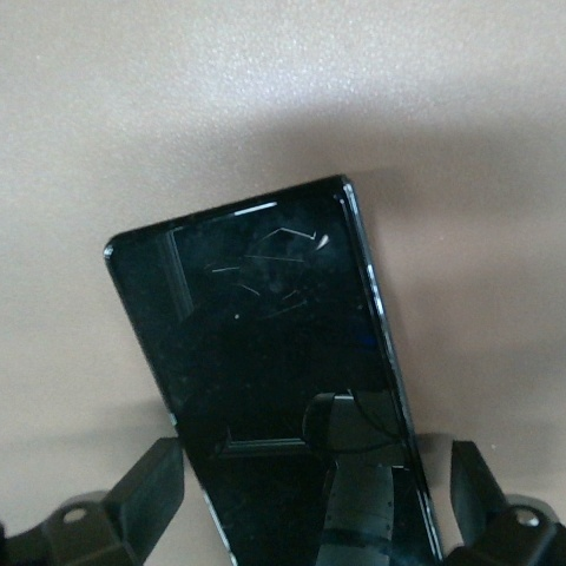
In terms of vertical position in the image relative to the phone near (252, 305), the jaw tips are further down.
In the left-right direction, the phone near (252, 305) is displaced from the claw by 1.7 centimetres left.
